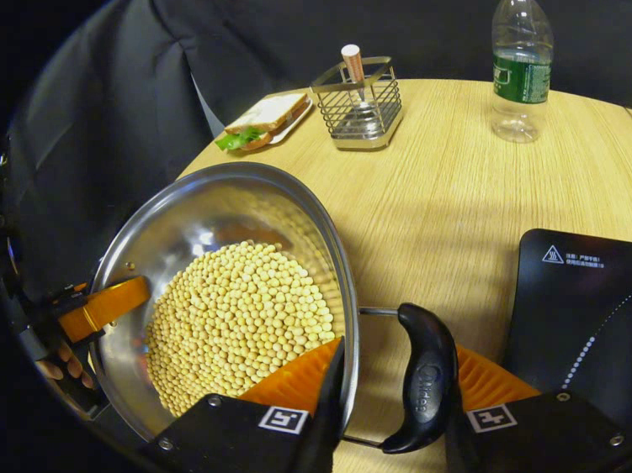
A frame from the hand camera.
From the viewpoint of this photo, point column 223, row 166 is 0.212 metres away.
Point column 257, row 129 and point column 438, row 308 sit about 0.416 metres from each other.
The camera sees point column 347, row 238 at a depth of 0.253 metres.
